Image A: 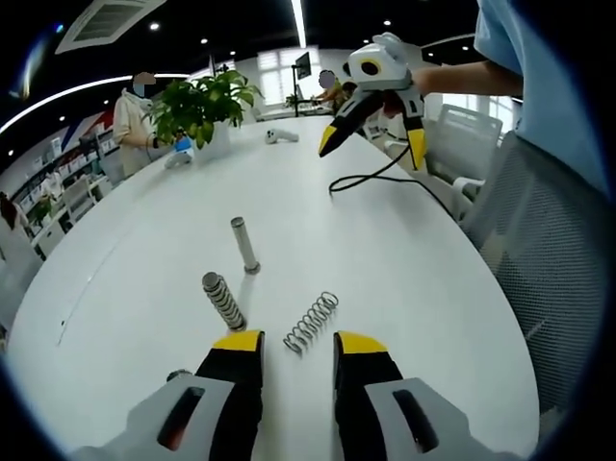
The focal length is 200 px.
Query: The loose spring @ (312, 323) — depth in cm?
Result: 14.7 cm
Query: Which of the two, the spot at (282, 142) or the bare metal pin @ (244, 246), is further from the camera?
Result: The spot at (282, 142)
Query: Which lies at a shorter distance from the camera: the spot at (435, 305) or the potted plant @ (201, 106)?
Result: The spot at (435, 305)
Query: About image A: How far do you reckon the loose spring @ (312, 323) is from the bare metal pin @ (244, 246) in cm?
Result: 8.8 cm
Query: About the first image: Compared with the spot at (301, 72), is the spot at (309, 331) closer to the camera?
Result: Yes
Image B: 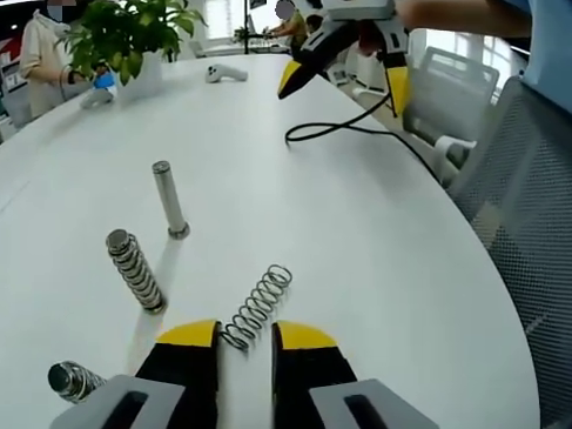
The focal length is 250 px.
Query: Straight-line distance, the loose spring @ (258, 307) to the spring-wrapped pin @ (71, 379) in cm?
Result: 10.4 cm
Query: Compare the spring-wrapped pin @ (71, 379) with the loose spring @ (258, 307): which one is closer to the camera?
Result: The spring-wrapped pin
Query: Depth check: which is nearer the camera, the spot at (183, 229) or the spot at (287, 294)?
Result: The spot at (287, 294)
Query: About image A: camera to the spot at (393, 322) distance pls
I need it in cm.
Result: 13.7 cm
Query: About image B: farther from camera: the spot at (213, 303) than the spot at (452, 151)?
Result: No
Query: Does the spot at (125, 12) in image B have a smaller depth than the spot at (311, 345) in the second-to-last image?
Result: No
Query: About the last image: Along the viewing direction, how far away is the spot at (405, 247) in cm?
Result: 17.3 cm
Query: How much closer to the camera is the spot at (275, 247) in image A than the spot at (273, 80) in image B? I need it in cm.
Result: 40.7 cm
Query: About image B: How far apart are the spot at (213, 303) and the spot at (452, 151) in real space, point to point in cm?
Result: 79.8 cm
